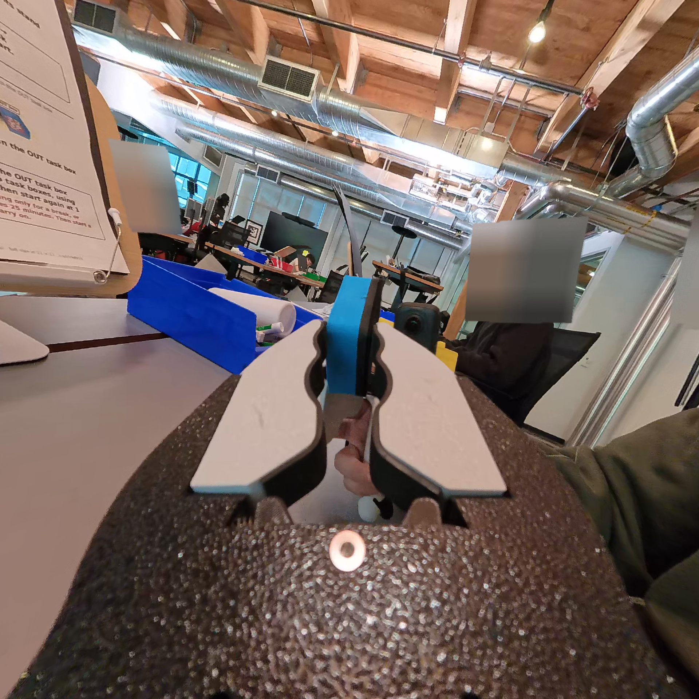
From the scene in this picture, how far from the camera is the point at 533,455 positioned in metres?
0.069

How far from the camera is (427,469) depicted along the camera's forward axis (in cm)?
6.6

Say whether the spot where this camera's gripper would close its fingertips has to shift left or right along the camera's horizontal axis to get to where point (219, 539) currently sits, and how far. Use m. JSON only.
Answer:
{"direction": "left", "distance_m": 0.022}

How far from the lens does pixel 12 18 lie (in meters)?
0.252

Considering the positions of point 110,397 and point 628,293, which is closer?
point 110,397

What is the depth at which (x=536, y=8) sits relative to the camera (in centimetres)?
234.6

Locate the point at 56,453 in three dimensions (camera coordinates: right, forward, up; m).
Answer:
(-0.209, 0.209, -0.074)

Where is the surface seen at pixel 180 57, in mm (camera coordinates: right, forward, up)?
(-2075, 3605, 3592)

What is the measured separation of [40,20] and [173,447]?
0.458m

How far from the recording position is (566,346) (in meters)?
1.058

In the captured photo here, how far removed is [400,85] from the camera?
12.125 ft

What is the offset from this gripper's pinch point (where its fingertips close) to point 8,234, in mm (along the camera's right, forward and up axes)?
(-265, 85, 79)

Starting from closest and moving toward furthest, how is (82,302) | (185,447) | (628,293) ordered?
1. (185,447)
2. (82,302)
3. (628,293)

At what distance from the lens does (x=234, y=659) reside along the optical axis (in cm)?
3.8

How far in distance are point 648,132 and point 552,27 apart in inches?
48.42

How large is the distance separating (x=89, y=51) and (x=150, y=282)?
7667 millimetres

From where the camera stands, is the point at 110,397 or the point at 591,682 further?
the point at 110,397

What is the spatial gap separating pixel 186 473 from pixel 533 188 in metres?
4.635

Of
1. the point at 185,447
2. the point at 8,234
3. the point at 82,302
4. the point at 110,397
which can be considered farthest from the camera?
the point at 82,302

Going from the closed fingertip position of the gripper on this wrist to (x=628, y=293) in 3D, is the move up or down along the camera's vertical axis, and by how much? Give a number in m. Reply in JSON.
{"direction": "up", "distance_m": 0.628}

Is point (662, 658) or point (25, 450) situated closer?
point (25, 450)

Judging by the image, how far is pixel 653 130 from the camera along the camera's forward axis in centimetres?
212.7

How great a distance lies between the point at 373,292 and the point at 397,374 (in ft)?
0.206

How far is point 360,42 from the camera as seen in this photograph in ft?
10.940

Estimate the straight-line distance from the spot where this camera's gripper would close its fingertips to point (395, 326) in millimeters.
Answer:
164

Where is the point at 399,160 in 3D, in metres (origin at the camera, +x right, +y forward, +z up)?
(0.768, 4.497, 2.906)

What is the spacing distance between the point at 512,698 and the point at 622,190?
164.83 inches
